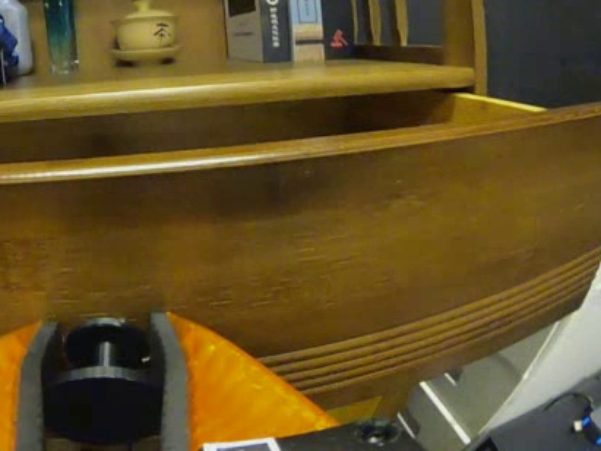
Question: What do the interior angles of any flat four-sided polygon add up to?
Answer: They add up to 360 degrees.

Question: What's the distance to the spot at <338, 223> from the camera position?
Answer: approximately 0.169 m

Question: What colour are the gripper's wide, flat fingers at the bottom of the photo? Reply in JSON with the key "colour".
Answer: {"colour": "orange"}

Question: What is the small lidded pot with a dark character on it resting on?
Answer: It is resting on a small saucer on the wooden shelf.

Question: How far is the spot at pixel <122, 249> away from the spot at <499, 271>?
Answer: approximately 0.172 m

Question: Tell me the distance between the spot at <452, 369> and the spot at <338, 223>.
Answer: approximately 0.126 m

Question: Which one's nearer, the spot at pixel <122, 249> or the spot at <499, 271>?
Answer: the spot at pixel <122, 249>

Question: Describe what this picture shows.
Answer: A robot gripper is in front of a piece of wooden furniture with an open drawer, below a shelf that holds several items.

